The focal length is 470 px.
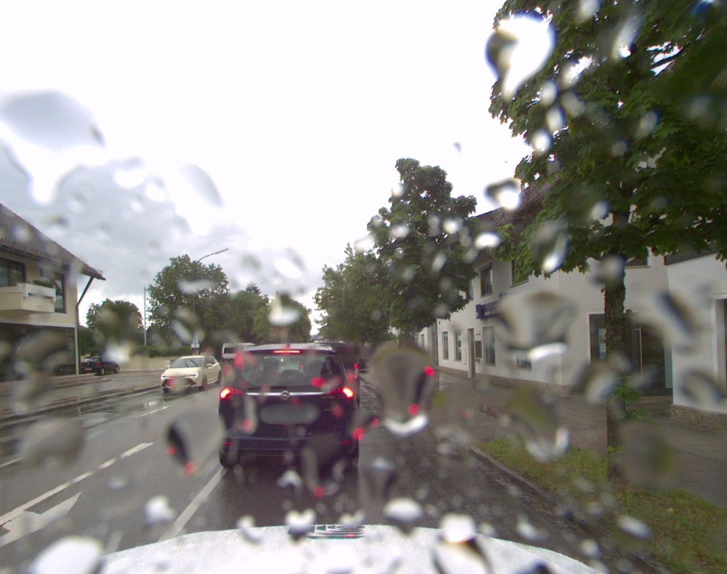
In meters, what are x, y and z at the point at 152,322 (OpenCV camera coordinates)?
(-20.82, 3.45, 43.98)

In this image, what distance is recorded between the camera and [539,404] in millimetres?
12094

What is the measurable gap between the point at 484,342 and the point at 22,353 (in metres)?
21.6

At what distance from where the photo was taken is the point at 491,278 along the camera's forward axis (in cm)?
2015

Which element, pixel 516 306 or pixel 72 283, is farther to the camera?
pixel 72 283

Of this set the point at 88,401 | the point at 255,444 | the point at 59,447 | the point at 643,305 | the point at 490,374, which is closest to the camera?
the point at 255,444

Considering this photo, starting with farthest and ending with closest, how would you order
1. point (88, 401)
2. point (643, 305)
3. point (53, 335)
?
point (53, 335) → point (88, 401) → point (643, 305)

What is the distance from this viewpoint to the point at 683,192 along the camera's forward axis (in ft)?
13.9

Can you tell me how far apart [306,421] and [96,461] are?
11.0 feet

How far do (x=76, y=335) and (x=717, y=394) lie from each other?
28.0 m

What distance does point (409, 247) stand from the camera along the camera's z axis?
16.1 metres

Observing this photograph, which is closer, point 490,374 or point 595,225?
point 595,225

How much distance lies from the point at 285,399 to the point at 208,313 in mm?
40377

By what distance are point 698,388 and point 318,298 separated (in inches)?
1451

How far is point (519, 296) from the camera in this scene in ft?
51.9

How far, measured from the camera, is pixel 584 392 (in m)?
13.4

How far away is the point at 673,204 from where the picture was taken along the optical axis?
4.25 meters

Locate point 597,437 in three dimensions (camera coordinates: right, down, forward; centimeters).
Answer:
(371, 241, 765)

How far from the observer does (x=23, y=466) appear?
18.9ft

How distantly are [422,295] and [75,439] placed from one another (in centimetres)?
1170

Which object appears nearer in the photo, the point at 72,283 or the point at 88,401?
the point at 88,401

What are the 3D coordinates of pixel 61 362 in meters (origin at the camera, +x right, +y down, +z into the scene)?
(-17.19, 4.17, 24.72)

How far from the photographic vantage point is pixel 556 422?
933 centimetres
